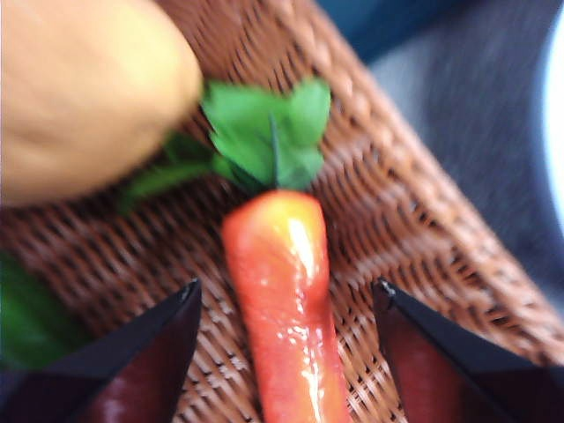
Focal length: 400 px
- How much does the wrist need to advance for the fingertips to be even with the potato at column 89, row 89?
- 1.6 centimetres
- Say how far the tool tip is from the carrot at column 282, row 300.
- 1.1 centimetres
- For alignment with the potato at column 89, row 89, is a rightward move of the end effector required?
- no
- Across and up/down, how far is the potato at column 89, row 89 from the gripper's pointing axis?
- left: 5.8 centimetres / up: 6.3 centimetres
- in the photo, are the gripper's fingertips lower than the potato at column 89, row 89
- yes
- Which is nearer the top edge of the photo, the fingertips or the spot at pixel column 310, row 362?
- the fingertips
